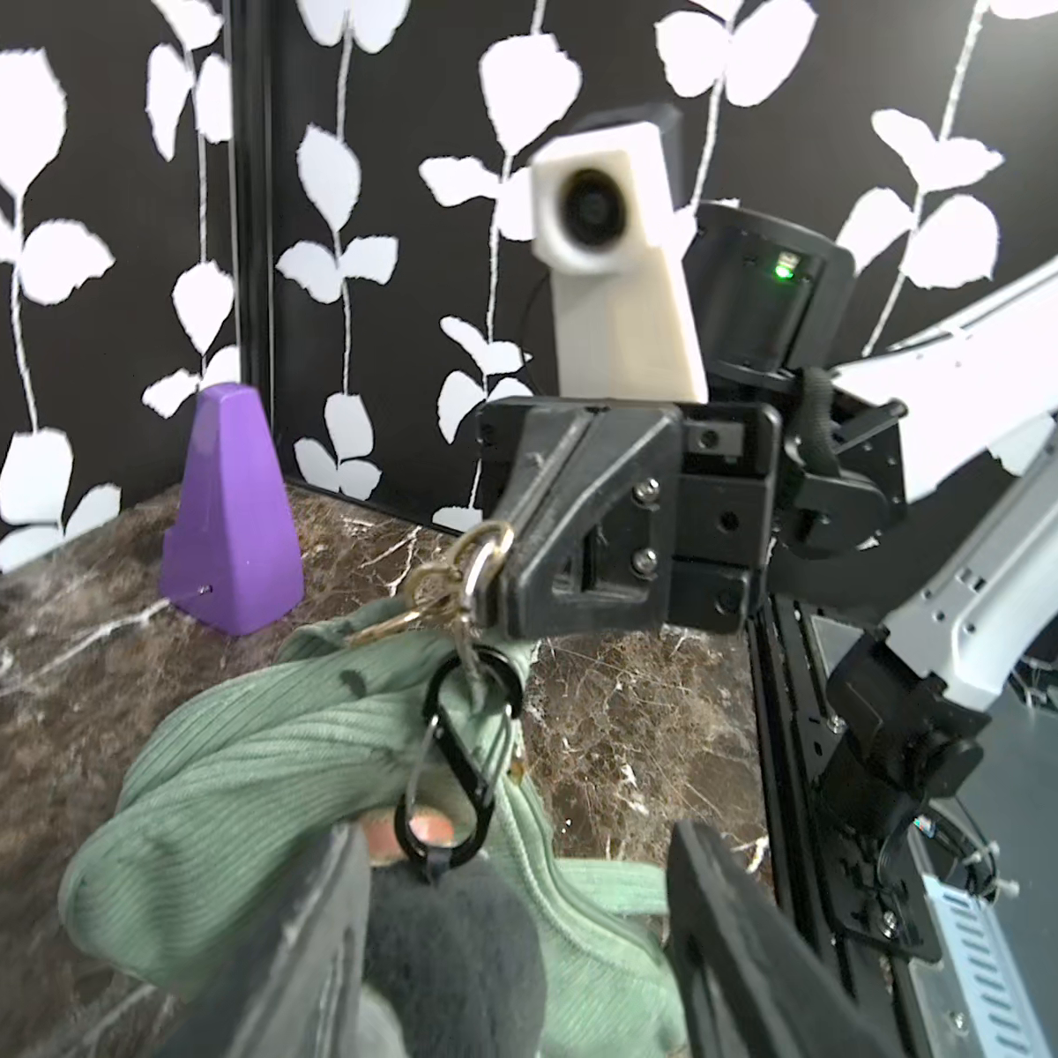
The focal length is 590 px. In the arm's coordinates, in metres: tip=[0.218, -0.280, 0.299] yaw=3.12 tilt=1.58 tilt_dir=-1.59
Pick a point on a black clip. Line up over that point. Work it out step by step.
Black clip: at (435, 857)
Where the gripper would land: below the image
Error right in the image ≈ -0.014 m
Error up in the image ≈ 0.028 m
Image right, in the arm's axes = (cos(yaw), sin(yaw)) = (cos(3.12), sin(3.12)) = (-1.000, 0.022)
Image up, in the arm's axes = (-sin(yaw), cos(yaw)) = (-0.022, -1.000)
Move = error right × image right + error up × image up = -0.014 × (-1.000, 0.022) + 0.028 × (-0.022, -1.000) = (0.013, -0.028) m
New position = tip + move = (0.218, -0.280) + (0.013, -0.028) = (0.231, -0.308) m
Distance to move = √(0.013² + (-0.028)²) = 0.031 m
Lined up to begin with (within 0.02 m)? 0.031 ≥ 0.02, so no
